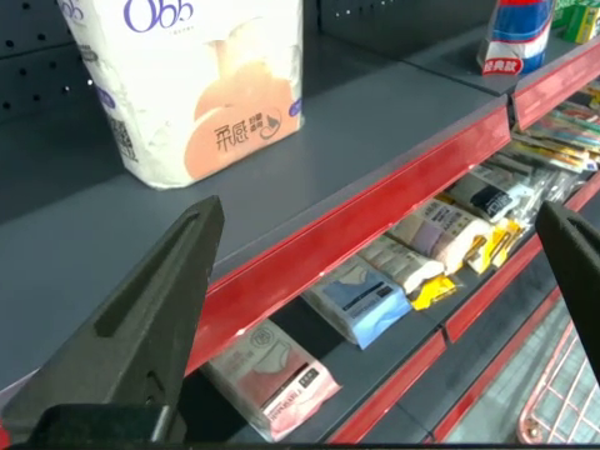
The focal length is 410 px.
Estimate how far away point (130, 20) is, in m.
0.23
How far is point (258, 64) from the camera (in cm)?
30.9
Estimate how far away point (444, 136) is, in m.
0.38
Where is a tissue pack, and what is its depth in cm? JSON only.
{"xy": [193, 61], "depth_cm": 27.1}
